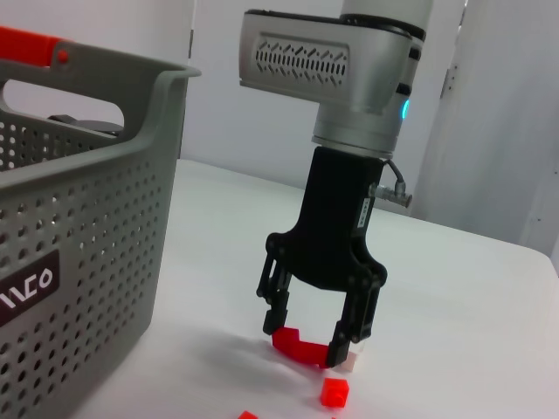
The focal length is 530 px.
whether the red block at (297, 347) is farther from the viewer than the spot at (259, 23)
Yes.
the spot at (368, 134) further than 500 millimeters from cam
No.
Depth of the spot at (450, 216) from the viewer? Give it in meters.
0.857 meters.
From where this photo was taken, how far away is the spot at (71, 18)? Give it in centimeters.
58.6 centimeters.
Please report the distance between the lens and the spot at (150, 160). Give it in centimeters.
31.3 centimeters.
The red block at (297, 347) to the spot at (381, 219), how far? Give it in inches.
16.0 inches.
